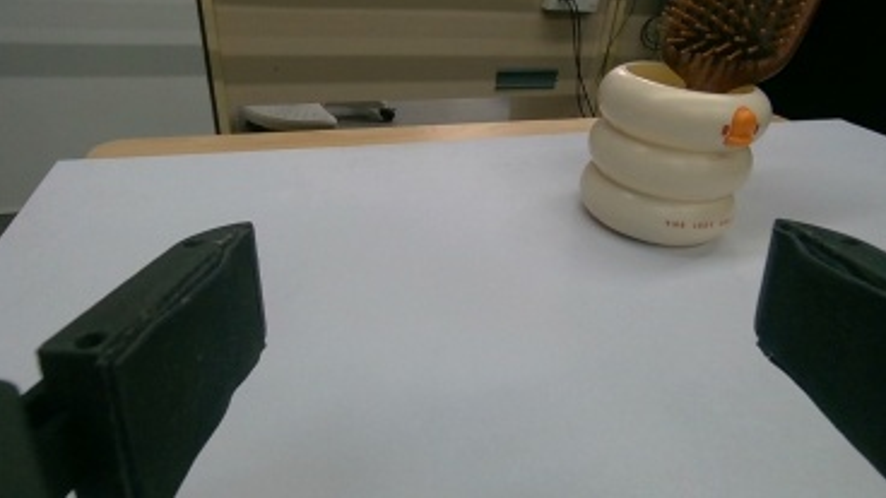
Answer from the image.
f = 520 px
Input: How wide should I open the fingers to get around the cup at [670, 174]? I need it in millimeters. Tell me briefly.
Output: The cup at [670, 174] measures 96 millimeters across.
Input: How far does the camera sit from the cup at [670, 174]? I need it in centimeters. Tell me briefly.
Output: The cup at [670, 174] has a depth from the camera of 30.6 centimeters.
